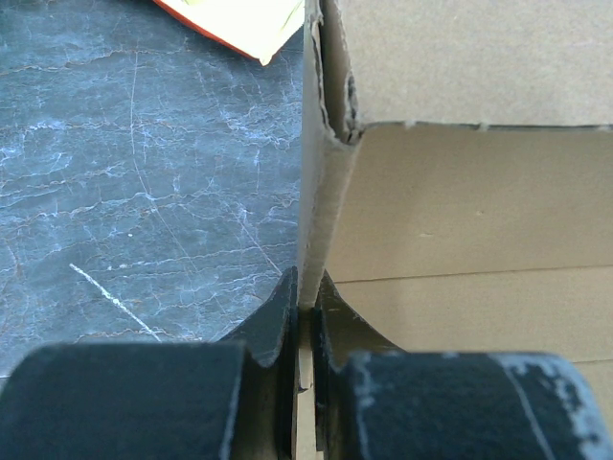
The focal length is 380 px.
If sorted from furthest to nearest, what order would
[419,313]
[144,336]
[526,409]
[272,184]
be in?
1. [272,184]
2. [419,313]
3. [144,336]
4. [526,409]

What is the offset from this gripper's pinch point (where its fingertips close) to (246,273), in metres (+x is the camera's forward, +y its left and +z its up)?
(0.079, 0.038, -0.007)

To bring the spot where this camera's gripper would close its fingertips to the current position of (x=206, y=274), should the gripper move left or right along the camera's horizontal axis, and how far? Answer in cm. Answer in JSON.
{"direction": "left", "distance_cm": 6.1}

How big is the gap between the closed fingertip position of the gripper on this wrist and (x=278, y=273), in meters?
0.085

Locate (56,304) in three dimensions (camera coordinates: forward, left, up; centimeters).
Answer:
(20.3, 14.0, -4.0)

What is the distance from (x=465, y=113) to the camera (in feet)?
0.210

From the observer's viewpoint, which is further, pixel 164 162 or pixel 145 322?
pixel 164 162

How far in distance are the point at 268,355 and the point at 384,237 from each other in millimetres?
128

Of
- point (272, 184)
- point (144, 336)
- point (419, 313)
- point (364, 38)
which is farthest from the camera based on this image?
point (272, 184)

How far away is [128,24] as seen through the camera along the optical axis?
0.273 m

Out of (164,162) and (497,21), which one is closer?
(497,21)

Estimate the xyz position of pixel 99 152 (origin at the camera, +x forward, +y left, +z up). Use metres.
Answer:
(0.236, 0.135, 0.049)

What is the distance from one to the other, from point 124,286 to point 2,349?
6.4 cm

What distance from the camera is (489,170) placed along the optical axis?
150 millimetres

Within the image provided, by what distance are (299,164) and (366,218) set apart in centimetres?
10.1

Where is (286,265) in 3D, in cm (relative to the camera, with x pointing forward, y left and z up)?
(23.5, 1.6, -2.2)

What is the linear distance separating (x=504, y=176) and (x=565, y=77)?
0.090 metres

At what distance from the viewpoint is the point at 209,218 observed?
9.27 inches

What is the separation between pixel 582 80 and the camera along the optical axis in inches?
2.76

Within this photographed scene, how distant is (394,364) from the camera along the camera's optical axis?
1.40 inches

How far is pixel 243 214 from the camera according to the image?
24.1 centimetres

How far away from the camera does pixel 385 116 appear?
0.061 meters

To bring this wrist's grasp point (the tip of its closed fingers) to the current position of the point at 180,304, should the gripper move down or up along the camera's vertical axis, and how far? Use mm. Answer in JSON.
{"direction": "down", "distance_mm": 23}

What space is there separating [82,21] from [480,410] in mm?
337

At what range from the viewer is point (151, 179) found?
9.32 inches

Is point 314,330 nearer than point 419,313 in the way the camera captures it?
Yes

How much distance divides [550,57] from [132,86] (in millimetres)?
259
